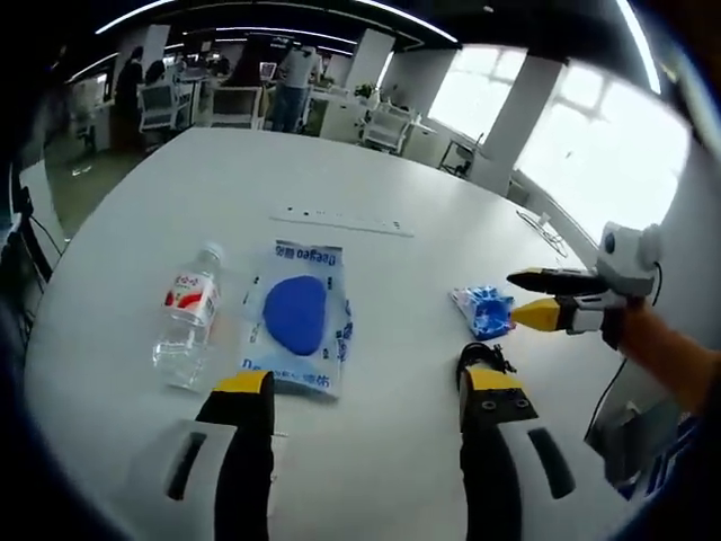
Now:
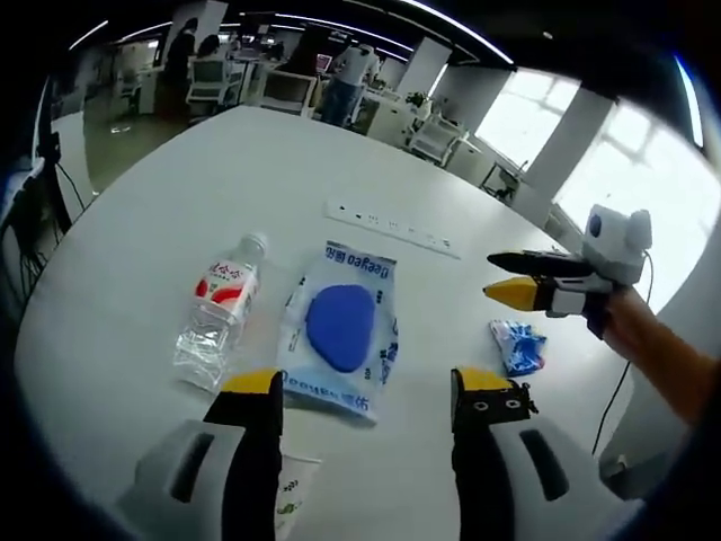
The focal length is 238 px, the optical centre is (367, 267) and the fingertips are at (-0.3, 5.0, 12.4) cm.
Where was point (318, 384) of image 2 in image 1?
[279, 368]
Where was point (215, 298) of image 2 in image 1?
[181, 304]
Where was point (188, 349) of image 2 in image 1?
[164, 353]
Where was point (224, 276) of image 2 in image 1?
[185, 285]
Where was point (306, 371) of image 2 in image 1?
[268, 358]
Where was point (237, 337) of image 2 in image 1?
[204, 337]
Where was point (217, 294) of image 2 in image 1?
[182, 301]
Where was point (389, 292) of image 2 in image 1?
[338, 277]
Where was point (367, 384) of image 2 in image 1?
[326, 363]
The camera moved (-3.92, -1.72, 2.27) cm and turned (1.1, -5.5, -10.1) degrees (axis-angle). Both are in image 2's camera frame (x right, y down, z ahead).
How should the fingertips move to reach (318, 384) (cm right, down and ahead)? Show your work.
Same point in image 1: (279, 368)
Lens distortion: too large to triangulate
Depth: about 19.8 cm
Right of the camera: about -4.5 cm
Down from the camera: about 10.9 cm
Offset = (right, down, depth) - fingertips = (-4.5, 10.9, 19.8) - (-0.3, 5.0, 12.4) = (-4.2, 5.9, 7.4) cm
Between the fingers? no
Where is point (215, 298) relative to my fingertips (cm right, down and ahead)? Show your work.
Same point in image 1: (181, 304)
Lens distortion: too large to triangulate
Depth: about 16.7 cm
Right of the camera: about -12.5 cm
Down from the camera: about 2.5 cm
Offset = (right, down, depth) - fingertips = (-12.5, 2.5, 16.7) - (-0.3, 5.0, 12.4) = (-12.2, -2.5, 4.3) cm
Between the fingers? no
